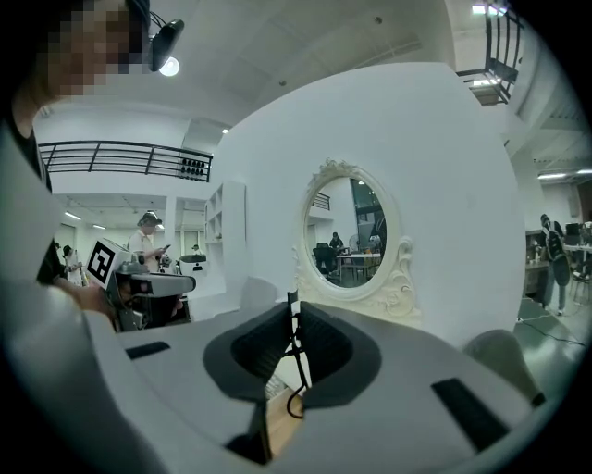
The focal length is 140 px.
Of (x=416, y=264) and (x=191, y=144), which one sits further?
(x=191, y=144)

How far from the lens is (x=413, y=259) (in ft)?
1.43

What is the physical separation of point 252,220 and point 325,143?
3.004 ft

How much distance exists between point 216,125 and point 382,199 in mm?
5304

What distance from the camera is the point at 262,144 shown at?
1243 millimetres

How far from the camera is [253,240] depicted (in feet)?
4.24

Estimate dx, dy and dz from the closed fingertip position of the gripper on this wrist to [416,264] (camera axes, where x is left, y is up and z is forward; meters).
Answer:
(-0.471, -0.057, 0.321)

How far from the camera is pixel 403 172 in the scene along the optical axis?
45.5 centimetres

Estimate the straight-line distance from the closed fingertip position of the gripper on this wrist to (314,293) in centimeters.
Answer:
71.1

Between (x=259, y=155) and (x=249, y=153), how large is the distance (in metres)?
0.29

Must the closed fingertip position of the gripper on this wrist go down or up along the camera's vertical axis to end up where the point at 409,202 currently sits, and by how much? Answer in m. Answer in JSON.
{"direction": "up", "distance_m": 0.182}

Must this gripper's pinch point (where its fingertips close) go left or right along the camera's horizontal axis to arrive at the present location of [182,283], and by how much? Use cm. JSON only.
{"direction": "left", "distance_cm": 17.6}

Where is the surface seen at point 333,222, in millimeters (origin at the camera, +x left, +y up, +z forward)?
(-203, 67, 715)

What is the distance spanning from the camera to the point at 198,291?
121.7 cm

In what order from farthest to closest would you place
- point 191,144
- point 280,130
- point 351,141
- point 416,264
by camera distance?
point 191,144, point 280,130, point 351,141, point 416,264

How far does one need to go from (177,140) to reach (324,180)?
4.66 metres

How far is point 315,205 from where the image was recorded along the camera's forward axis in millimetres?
784

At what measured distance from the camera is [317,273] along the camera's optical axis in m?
0.78

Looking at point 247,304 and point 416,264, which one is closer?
point 416,264

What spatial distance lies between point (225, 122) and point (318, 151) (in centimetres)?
460.8

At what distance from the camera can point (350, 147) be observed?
614mm

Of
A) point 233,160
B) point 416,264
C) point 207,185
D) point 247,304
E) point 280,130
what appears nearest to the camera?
point 416,264

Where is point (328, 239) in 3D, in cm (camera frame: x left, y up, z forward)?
(-18.3, -2.1, 73.6)

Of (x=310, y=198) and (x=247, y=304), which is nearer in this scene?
(x=310, y=198)

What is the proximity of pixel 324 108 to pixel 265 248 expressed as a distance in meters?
1.12

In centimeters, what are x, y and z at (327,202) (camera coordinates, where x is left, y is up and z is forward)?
(-17.9, 17.8, 73.1)

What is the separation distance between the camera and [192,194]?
277.8 cm
